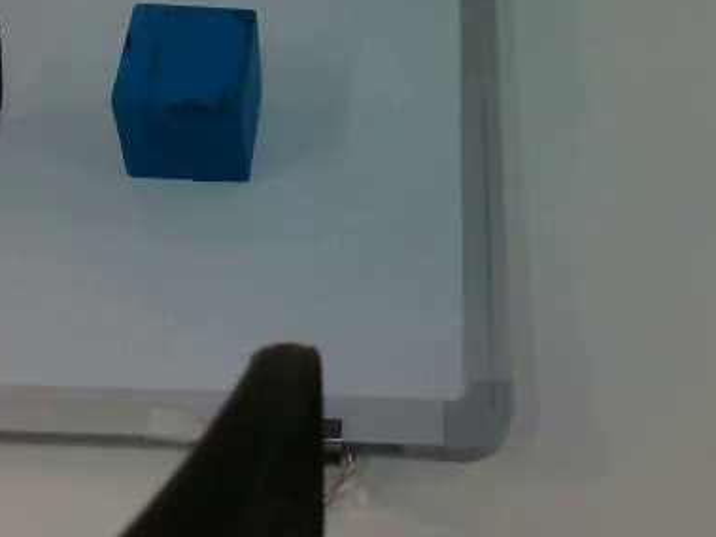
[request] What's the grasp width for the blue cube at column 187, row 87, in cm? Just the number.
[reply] 5.7
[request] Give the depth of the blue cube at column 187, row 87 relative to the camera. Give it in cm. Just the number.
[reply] 42.7
